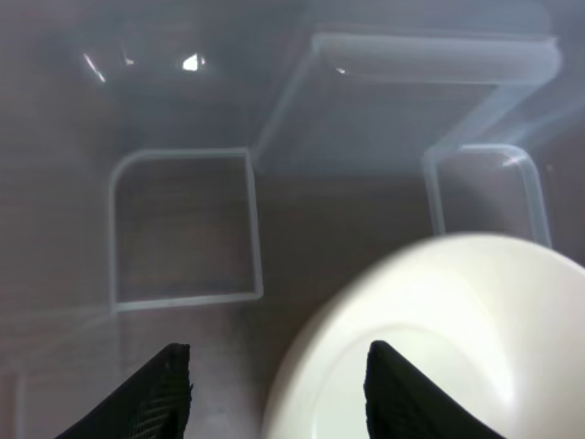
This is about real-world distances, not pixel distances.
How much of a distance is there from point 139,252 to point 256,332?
2.74 inches

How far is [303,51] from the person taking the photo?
0.764 feet

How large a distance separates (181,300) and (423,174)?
151 millimetres

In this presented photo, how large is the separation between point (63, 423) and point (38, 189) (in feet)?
0.357

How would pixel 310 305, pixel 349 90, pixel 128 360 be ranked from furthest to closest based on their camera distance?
pixel 349 90 → pixel 310 305 → pixel 128 360

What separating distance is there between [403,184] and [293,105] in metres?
0.077

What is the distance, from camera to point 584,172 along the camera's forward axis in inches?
10.78

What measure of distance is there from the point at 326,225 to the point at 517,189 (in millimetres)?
125

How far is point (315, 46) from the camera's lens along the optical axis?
235 millimetres

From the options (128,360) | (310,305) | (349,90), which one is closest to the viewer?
(128,360)

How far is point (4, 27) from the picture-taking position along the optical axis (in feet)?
0.640

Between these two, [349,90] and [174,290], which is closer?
[174,290]

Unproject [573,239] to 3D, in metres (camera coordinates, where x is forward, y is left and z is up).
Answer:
(0.260, -0.176, -0.013)

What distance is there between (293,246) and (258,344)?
0.053 metres

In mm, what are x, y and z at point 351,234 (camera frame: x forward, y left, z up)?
(219, -32, -8)

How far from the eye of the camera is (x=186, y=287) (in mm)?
193

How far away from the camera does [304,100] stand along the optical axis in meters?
0.226

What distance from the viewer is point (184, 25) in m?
0.220

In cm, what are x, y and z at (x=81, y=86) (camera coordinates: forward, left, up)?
(20.0, 10.9, 6.8)

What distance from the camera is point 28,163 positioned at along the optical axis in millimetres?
187

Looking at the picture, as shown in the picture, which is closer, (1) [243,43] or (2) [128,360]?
(2) [128,360]

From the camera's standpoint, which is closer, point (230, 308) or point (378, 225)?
point (230, 308)

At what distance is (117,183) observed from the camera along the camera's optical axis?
0.640ft
